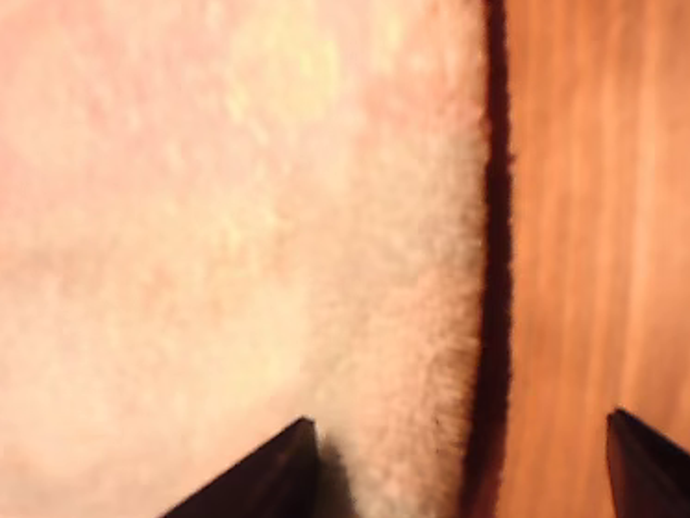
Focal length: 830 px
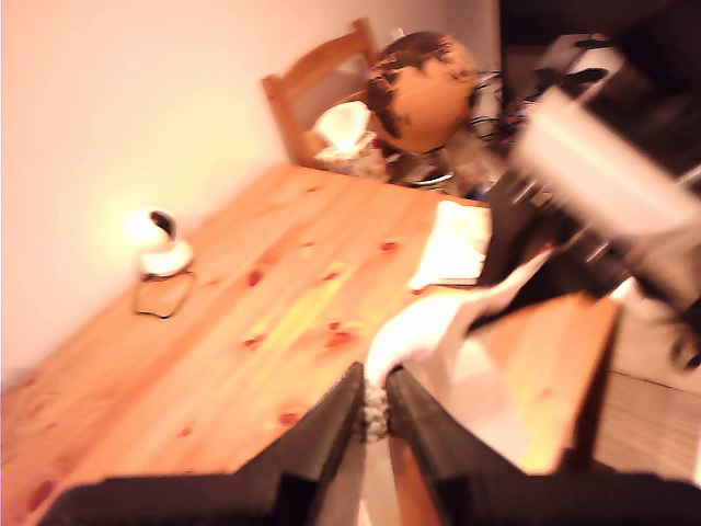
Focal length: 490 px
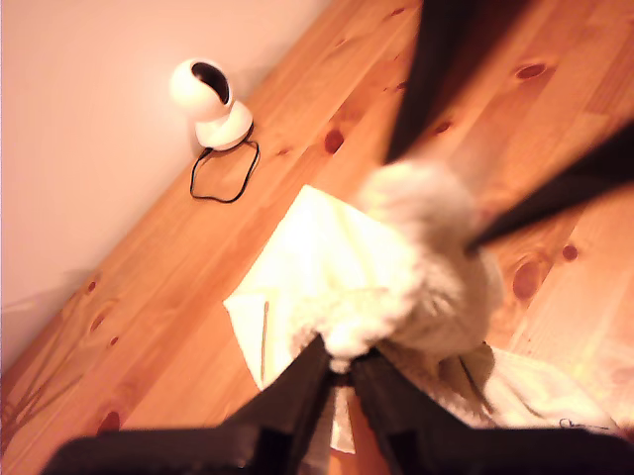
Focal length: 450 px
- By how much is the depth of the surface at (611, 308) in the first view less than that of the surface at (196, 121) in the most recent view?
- 465 mm
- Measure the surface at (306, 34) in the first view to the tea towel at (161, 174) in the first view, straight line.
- 48 mm
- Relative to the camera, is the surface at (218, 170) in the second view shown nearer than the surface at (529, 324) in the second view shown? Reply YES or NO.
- NO
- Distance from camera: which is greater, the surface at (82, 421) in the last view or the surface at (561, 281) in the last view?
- the surface at (82, 421) in the last view
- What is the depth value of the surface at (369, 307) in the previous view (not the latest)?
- 730 mm
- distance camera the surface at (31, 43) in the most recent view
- 487 mm
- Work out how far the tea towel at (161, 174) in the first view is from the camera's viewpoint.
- 198 mm
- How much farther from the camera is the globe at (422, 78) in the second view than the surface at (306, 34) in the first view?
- 803 mm
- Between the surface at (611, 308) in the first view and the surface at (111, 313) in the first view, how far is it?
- 114 mm
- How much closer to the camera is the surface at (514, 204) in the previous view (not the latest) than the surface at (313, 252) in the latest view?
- 222 mm
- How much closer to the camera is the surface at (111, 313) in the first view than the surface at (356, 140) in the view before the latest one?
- 897 mm
